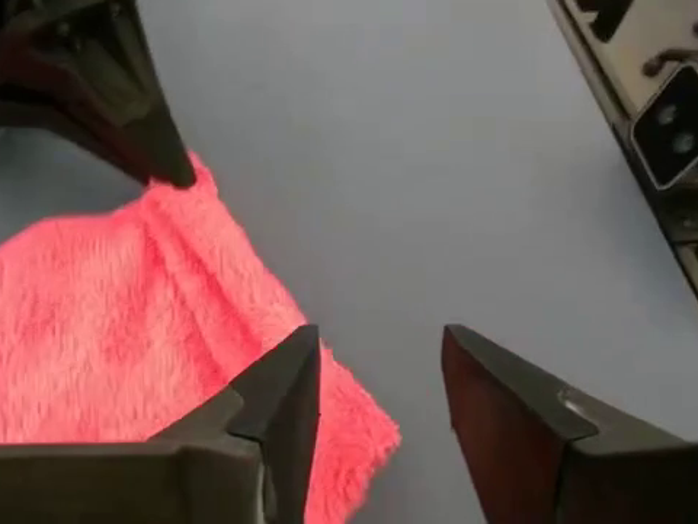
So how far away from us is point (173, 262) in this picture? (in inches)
Roughly 8 inches from the viewpoint.
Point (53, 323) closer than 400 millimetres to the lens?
yes
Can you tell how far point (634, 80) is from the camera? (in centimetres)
About 27 centimetres from the camera.
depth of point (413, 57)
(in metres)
About 0.30 metres from the camera.
